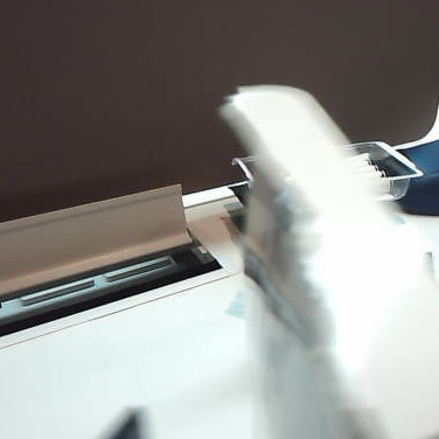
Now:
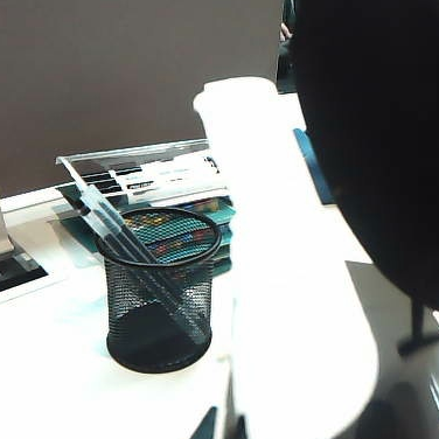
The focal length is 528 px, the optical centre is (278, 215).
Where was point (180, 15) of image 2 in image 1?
[353, 17]
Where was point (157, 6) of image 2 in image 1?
[331, 9]
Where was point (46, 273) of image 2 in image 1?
[220, 266]
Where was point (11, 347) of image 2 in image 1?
[188, 334]
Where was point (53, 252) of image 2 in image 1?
[226, 247]
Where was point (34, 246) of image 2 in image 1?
[209, 241]
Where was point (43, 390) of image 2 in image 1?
[216, 379]
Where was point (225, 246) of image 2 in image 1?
hidden
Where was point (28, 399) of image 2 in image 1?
[203, 386]
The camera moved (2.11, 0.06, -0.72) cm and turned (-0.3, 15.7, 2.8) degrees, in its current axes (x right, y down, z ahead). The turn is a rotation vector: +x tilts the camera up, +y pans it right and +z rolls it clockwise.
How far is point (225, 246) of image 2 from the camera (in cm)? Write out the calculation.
Match in image 1: hidden, so can't triangulate
Depth by eye ≈ 54.1 cm
